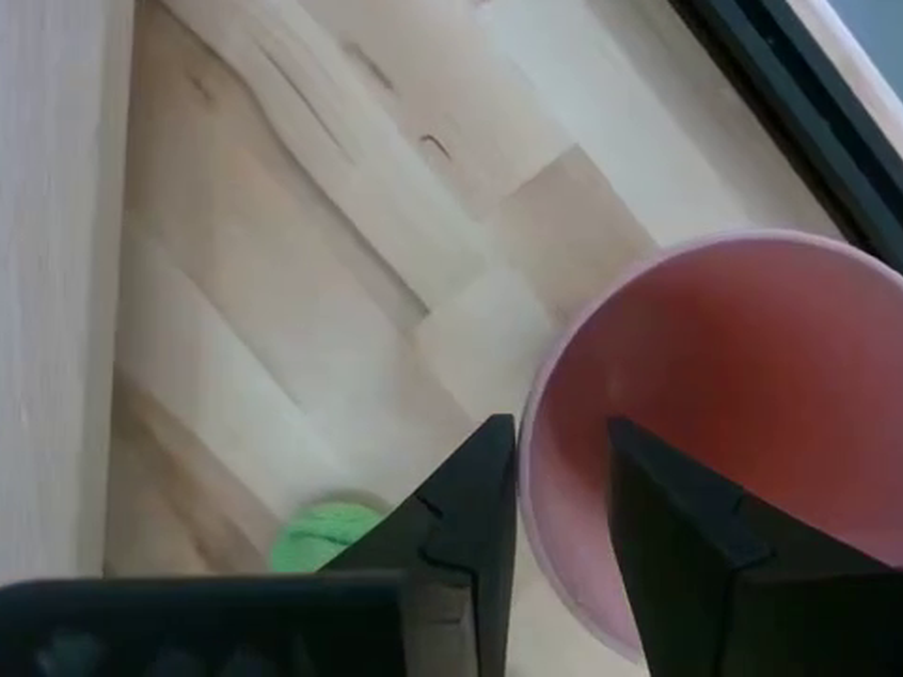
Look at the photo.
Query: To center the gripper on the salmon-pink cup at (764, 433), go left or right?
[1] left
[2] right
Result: [2] right
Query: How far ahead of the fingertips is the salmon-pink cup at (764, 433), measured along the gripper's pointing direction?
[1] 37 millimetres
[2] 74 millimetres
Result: [1] 37 millimetres
